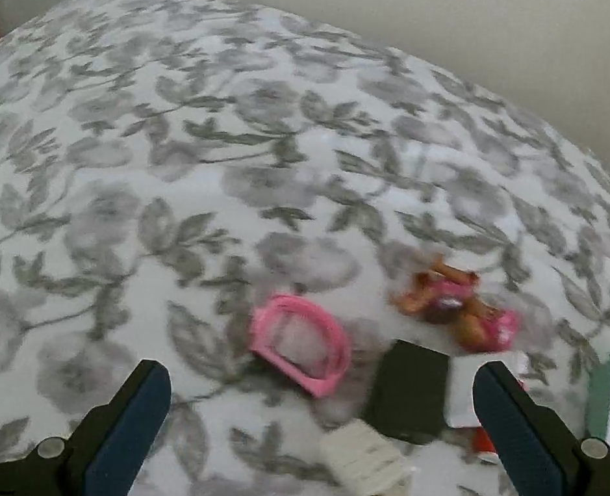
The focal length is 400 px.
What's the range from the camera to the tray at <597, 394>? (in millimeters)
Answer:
212mm
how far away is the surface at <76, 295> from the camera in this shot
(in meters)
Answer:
0.236m
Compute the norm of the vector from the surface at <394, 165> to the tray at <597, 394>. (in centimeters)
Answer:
24.3cm
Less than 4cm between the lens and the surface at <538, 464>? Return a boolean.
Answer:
false
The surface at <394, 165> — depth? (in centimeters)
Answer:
32.4cm
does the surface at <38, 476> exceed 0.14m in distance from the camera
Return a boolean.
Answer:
false
